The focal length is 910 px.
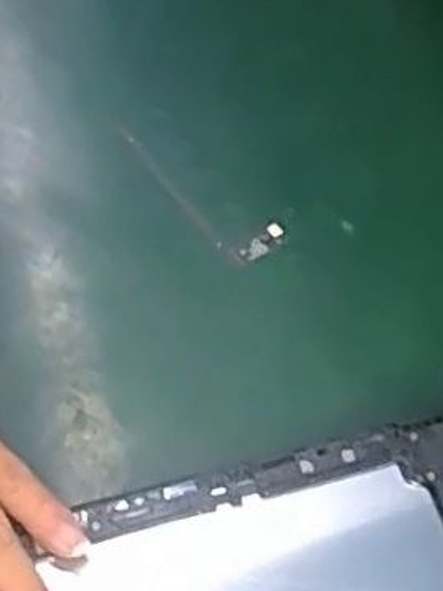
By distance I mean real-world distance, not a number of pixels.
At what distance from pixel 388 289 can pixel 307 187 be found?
59 mm

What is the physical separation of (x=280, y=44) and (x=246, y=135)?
2.46 inches

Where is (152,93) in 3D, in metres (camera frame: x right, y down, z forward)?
(-0.033, -0.097, 0.430)

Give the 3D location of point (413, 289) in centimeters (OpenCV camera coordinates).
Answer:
(7.9, -0.3, 38.8)

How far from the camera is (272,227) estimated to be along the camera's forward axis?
15.60 inches

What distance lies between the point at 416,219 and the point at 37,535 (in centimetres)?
21.3

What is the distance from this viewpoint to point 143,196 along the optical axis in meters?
0.400

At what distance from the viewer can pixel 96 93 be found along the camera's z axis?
43.2 cm

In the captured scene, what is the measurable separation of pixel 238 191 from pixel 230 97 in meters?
0.057

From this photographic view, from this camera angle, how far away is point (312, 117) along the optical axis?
429 mm

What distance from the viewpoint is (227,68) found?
1.443ft

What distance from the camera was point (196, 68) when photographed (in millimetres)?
439

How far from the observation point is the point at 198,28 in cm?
45.5

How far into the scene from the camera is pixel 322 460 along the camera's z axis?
0.323m

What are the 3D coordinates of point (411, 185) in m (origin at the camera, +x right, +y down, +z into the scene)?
(0.085, -0.050, 0.415)

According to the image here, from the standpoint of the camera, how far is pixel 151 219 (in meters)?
0.395

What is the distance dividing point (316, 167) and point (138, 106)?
3.49 inches

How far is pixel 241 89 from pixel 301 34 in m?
0.049
